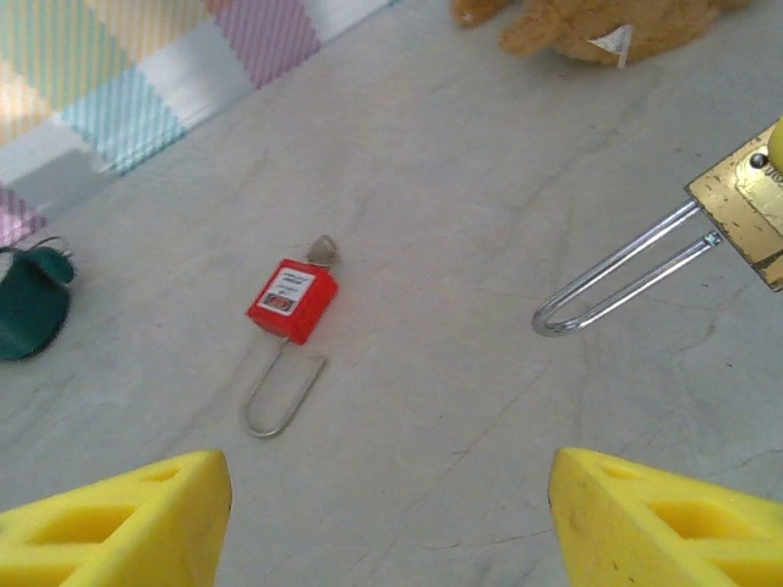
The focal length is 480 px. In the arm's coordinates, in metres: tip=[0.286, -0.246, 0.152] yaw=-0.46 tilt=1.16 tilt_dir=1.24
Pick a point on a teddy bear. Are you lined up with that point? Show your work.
Teddy bear: pixel (600, 31)
Spot straight below the gripper: (488, 583)
Error right in the image ~ 0.125 m
Error up in the image ~ 0.296 m
Image right, in the arm's axes = (cos(yaw), sin(yaw)) = (cos(-0.46), sin(-0.46)) = (0.896, -0.444)
Image up, in the arm's axes = (-sin(yaw), cos(yaw)) = (0.444, 0.896)
Move = error right * image right + error up * image up = 0.125 * (0.896, -0.444) + 0.296 * (0.444, 0.896) = (0.243, 0.210) m
Target = tip + move = (0.286, -0.246) + (0.243, 0.210) = (0.529, -0.036) m
Distance to move = sqrt(0.243**2 + 0.210**2) = 0.321 m
Lined up (within 0.02 m)? 0.321 >= 0.02, so no
